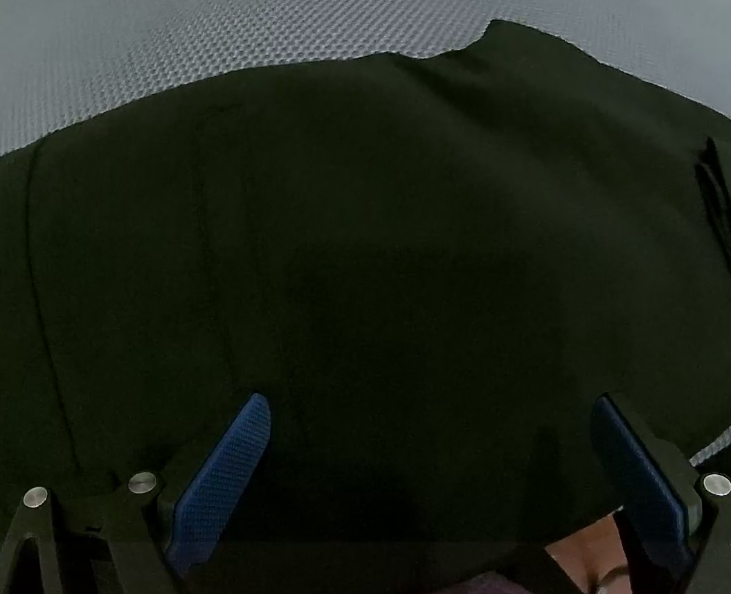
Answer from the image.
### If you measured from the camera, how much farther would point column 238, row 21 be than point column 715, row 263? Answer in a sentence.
Point column 238, row 21 is 4.0 centimeters farther back.

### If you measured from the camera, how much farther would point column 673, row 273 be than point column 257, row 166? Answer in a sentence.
Point column 673, row 273 is 2.8 centimeters farther back.

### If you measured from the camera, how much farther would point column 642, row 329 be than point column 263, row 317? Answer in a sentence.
Point column 642, row 329 is 2.3 centimeters farther back.

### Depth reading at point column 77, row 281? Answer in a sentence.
The camera is 11.2 centimeters from point column 77, row 281.

